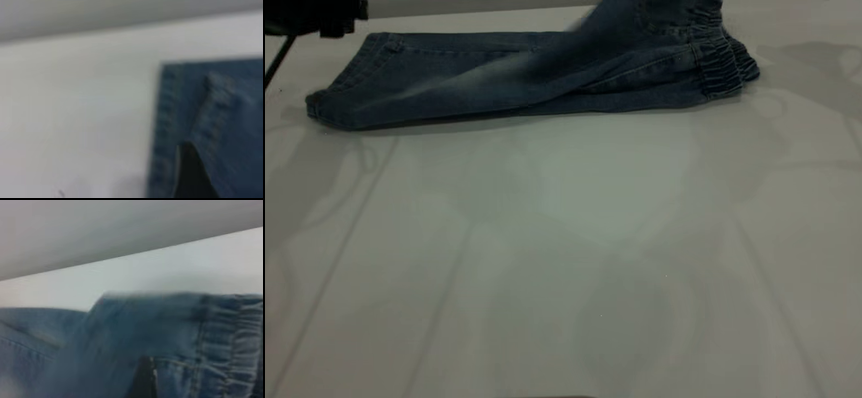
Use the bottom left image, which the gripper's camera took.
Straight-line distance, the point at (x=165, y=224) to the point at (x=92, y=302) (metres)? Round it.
Looks like 0.16 metres.
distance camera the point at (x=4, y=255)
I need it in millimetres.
552 millimetres, roughly.
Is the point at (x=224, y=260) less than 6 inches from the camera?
No
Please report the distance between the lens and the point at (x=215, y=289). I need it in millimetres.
Maybe 268 millimetres.
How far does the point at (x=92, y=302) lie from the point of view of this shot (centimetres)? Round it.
Close to 36 centimetres.
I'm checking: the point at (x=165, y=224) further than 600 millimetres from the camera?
No
